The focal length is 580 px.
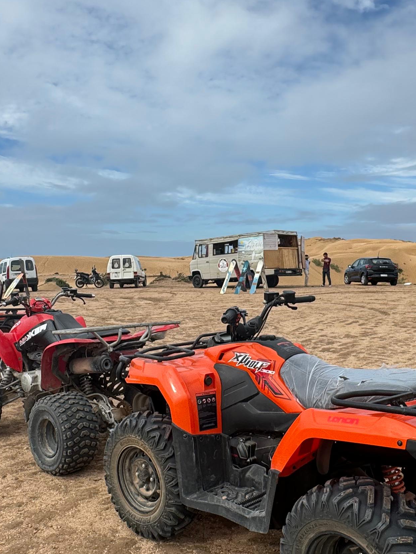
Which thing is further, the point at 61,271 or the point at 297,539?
the point at 61,271

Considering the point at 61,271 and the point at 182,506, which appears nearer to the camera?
the point at 182,506

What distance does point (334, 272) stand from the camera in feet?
128

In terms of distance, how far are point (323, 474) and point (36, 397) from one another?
3.60 meters

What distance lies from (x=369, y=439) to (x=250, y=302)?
669 inches

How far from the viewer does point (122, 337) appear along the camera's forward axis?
17.2ft

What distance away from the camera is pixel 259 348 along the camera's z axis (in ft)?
10.9

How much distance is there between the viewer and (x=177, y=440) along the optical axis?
10.9ft

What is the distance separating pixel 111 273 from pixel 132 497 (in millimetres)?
26432

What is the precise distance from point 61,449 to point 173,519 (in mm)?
1517

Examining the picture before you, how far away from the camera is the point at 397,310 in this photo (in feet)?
48.6

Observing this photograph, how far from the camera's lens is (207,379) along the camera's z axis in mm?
3372

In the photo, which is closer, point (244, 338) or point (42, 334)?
point (244, 338)

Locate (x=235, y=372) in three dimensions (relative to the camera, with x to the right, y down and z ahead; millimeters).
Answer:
(168, 578, 3445)

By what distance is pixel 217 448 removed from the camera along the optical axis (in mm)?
3405

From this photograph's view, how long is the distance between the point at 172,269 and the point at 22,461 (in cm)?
4661

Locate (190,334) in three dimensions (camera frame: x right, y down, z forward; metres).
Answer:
(-0.35, 1.22, 12.00)

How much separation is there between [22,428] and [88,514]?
2.45m

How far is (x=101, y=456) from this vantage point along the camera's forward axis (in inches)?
211

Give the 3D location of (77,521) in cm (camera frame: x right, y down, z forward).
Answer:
(-88, 166, 395)

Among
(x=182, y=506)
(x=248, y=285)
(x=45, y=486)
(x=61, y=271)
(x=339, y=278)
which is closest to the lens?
(x=182, y=506)

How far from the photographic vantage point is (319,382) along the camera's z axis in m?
2.97

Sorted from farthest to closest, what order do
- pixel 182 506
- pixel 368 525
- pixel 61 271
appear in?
pixel 61 271, pixel 182 506, pixel 368 525
